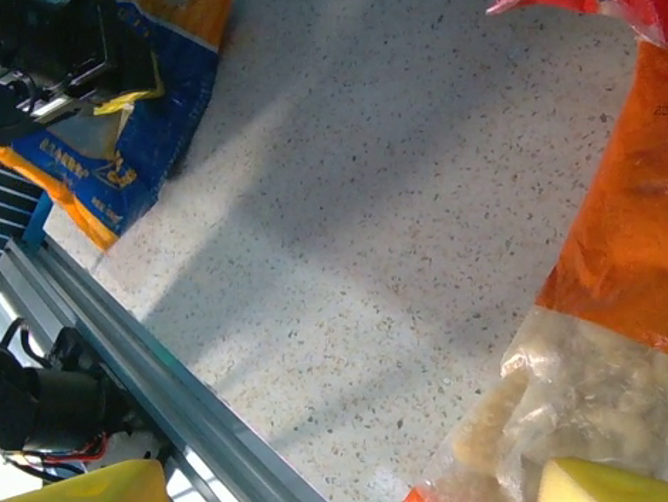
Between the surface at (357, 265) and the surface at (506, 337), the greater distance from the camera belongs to the surface at (357, 265).
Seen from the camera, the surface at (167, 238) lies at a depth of 0.48 metres.
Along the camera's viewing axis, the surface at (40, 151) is 0.45 metres out.
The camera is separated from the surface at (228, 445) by 0.37 metres.
